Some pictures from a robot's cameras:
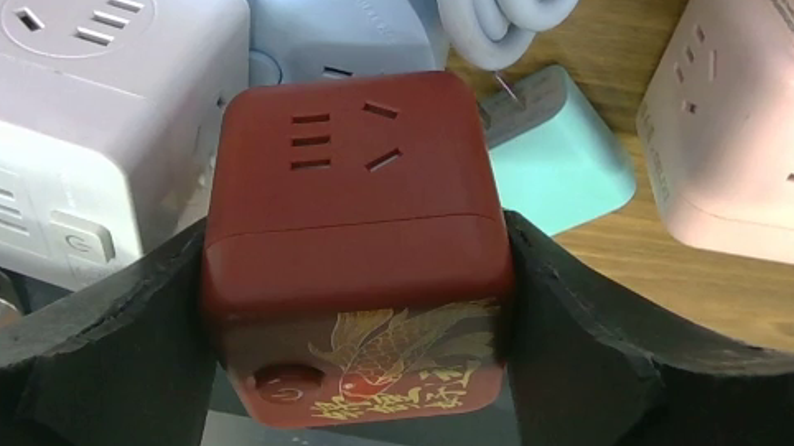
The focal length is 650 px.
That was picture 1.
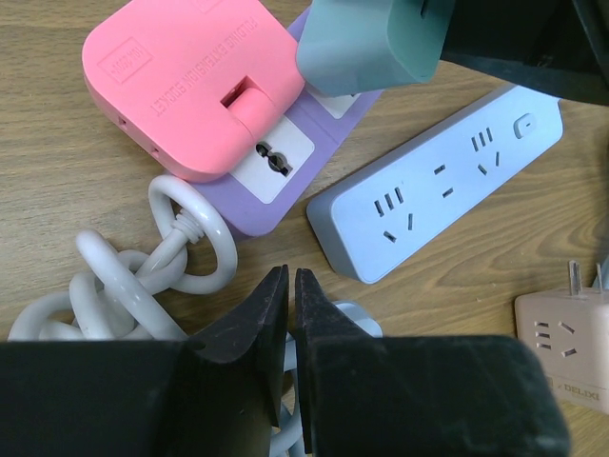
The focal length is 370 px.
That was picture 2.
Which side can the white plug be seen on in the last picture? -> right
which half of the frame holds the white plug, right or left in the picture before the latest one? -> left
